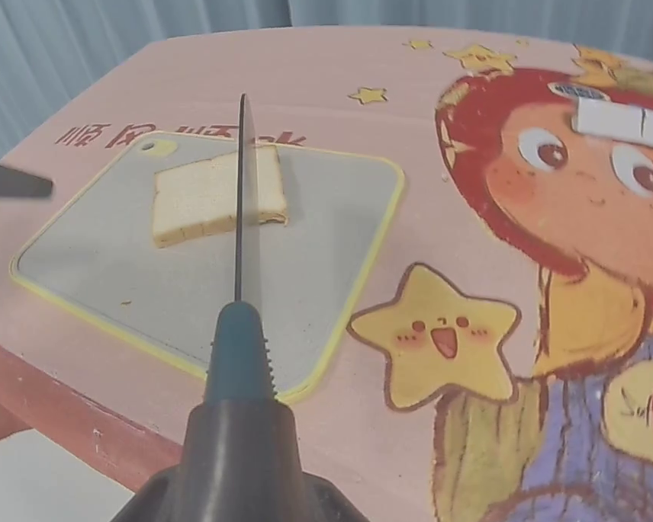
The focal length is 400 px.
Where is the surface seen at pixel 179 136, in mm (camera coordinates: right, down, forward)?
(-135, -119, 347)

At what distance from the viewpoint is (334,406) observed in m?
0.177

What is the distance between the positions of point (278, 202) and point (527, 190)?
0.570 feet

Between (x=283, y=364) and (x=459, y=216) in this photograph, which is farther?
(x=459, y=216)

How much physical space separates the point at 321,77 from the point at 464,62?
16.2 centimetres

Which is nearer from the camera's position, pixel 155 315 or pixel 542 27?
pixel 155 315

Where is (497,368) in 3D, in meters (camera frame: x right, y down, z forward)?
(0.084, 0.051, 0.186)

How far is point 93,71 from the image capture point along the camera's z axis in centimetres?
127.4

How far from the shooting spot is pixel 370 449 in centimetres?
16.4

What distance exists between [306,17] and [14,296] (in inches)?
38.55

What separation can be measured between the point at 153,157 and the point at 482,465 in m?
0.331

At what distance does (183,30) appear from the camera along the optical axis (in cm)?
107.8

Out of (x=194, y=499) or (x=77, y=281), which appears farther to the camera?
(x=77, y=281)

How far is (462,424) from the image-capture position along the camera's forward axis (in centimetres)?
16.9

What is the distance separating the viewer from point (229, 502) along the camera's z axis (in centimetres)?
5.5

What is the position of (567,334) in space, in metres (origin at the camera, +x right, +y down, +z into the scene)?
(0.127, 0.037, 0.195)

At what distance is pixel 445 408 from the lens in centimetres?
17.5

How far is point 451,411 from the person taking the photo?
0.570 ft

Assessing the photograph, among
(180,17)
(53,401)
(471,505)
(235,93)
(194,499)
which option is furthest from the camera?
(180,17)

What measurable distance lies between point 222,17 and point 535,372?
1186mm

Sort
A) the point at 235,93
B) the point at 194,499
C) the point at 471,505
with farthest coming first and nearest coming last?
the point at 235,93 → the point at 471,505 → the point at 194,499

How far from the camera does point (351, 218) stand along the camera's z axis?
0.256 m

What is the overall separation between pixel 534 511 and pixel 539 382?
60 millimetres
